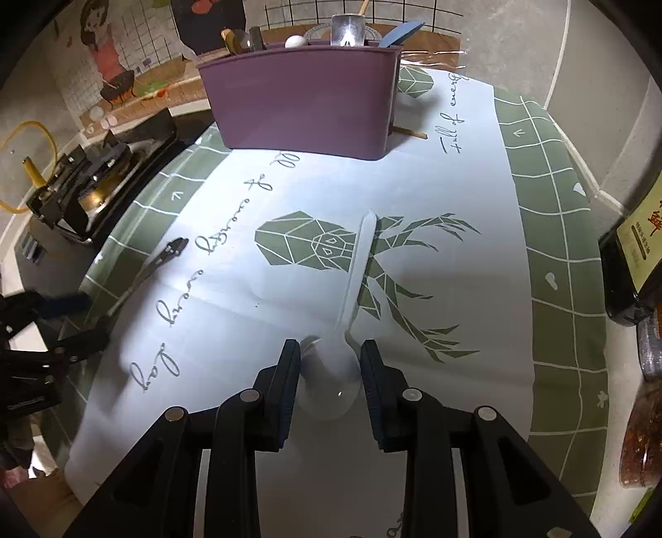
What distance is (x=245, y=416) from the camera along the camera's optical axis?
0.219 ft

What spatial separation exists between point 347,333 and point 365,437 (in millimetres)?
59

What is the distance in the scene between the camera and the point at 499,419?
58 mm

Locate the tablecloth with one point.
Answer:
(550, 232)

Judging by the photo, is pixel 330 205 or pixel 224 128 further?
pixel 224 128

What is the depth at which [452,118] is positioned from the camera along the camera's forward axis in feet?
0.82

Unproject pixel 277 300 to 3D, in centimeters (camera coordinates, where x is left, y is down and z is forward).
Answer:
(3.2, 1.2, 15.2)

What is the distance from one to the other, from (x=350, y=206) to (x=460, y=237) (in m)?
0.09

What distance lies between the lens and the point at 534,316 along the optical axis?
13.3 centimetres

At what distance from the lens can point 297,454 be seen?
10.9 centimetres

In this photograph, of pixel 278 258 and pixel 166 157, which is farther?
pixel 166 157

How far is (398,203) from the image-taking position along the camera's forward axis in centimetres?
18.5

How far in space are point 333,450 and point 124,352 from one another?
161mm

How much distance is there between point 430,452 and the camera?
0.05m

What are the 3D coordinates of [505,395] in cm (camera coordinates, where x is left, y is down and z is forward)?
(-10.2, 6.6, 11.2)

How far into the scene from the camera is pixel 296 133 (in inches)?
8.10

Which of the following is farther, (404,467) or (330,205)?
(330,205)

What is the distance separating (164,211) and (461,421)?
0.27 metres
